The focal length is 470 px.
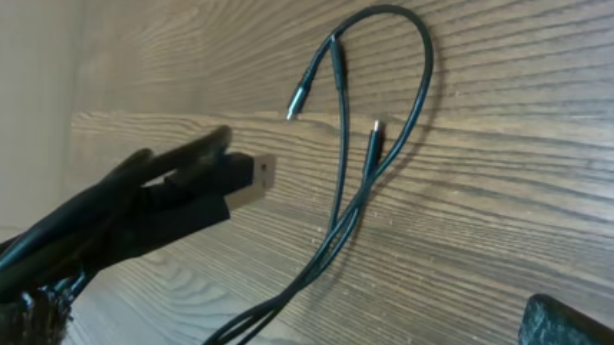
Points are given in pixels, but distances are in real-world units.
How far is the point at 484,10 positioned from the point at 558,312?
214mm

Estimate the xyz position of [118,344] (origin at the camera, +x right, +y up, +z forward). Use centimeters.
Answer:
(-24.9, -22.5, 61.6)

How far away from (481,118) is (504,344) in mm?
117

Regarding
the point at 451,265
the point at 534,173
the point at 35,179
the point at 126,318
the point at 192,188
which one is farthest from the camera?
the point at 35,179

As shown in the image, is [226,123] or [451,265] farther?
[226,123]

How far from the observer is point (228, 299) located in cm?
42.8

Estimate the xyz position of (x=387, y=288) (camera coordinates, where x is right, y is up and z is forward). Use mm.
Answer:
(50, -72, 296)

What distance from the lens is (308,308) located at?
0.347 meters

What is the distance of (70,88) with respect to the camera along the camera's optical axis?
2.900ft

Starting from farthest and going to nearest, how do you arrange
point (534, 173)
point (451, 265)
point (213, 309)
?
point (213, 309), point (451, 265), point (534, 173)

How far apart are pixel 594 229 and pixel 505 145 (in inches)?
2.25

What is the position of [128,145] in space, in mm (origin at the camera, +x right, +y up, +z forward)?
(-251, 38, 643)

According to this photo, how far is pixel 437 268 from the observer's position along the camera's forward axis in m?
0.270

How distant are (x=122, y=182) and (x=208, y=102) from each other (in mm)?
377

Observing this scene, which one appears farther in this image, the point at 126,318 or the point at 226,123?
the point at 126,318

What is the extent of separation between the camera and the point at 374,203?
1.008 feet

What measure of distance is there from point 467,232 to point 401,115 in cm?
8.3

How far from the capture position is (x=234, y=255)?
42.5cm

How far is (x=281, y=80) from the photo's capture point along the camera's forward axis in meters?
0.390

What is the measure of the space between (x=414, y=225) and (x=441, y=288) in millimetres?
39

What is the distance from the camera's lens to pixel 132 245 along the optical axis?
12.0 centimetres

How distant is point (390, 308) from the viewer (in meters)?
0.293

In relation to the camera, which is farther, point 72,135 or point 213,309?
point 72,135
